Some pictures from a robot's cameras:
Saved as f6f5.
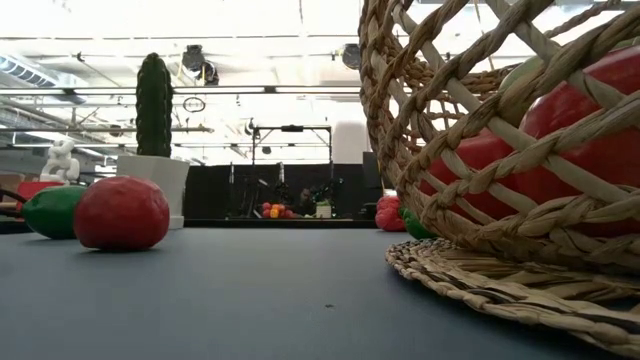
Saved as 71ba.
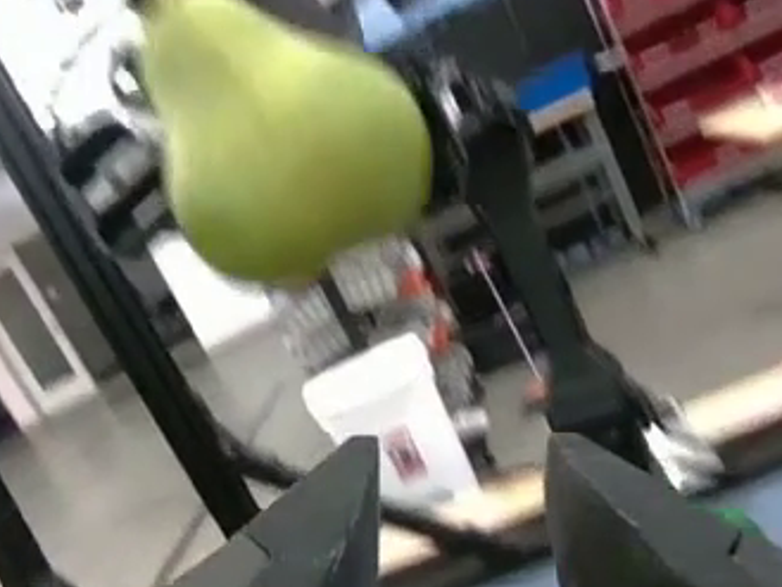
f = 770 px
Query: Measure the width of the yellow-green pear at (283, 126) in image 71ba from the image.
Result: 8 cm.
